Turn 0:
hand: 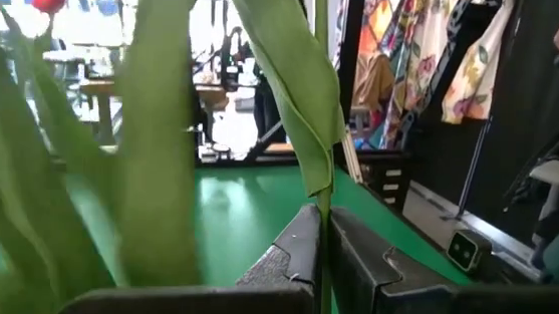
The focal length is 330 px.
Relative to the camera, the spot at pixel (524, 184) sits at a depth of 1261 millimetres.
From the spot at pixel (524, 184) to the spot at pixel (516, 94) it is 1090 millimetres.
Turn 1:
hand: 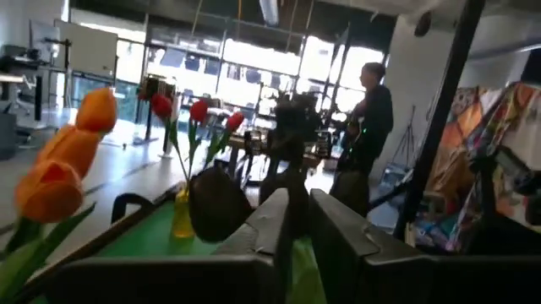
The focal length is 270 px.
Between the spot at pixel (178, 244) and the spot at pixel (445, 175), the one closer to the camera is the spot at pixel (178, 244).
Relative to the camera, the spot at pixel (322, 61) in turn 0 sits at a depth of 101 millimetres.
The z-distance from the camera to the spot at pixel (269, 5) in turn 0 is 99 millimetres.
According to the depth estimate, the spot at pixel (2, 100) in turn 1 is 2826 millimetres from the camera.
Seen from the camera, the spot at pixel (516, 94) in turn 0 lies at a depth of 2043 millimetres.
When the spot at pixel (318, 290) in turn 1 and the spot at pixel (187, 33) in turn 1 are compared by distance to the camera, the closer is the spot at pixel (318, 290) in turn 1.
